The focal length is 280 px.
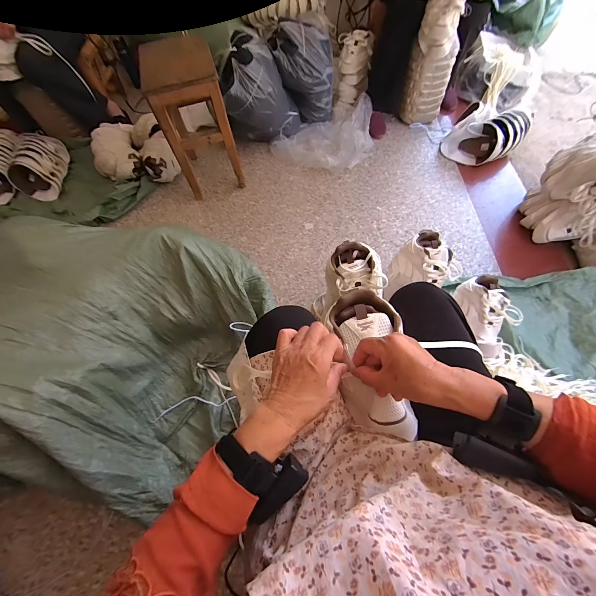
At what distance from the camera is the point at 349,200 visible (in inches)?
45.48

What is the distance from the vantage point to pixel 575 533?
0.185m

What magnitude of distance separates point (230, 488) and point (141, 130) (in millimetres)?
1513

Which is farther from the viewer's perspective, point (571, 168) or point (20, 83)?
point (20, 83)

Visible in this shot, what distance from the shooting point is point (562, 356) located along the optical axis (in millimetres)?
812

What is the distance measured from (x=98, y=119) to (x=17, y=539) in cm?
163.0

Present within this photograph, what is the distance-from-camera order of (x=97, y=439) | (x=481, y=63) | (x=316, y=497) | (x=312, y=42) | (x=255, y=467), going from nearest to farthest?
(x=255, y=467)
(x=316, y=497)
(x=97, y=439)
(x=312, y=42)
(x=481, y=63)

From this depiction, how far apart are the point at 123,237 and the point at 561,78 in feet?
8.558

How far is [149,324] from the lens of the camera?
30.66 inches

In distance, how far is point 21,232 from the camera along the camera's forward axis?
67.3cm

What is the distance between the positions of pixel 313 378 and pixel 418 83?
1432mm

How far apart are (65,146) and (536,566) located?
6.374 feet

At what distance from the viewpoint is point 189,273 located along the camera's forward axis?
2.609 feet

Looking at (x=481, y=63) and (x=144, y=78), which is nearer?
(x=144, y=78)

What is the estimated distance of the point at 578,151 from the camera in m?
0.892

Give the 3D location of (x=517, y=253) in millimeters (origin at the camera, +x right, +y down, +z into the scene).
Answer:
(806, -164, 1044)

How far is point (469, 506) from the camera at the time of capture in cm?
23.6

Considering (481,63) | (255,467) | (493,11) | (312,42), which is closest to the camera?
(255,467)

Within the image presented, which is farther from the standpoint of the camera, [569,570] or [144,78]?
[144,78]

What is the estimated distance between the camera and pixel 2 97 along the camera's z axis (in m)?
1.193

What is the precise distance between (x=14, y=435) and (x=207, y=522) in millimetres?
518

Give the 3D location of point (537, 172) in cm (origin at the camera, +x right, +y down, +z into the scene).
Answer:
(102.4, -53.8, 121.5)

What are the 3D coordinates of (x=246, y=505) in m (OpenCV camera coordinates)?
(-0.049, 0.199, 0.273)
